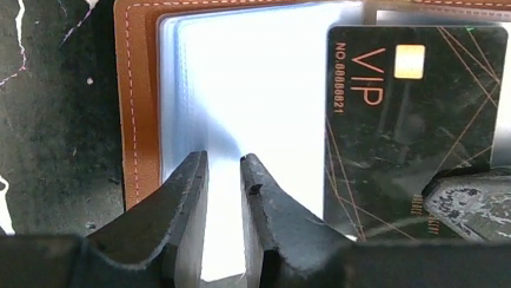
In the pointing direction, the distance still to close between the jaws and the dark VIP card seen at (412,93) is 2cm.
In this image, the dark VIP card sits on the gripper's right.
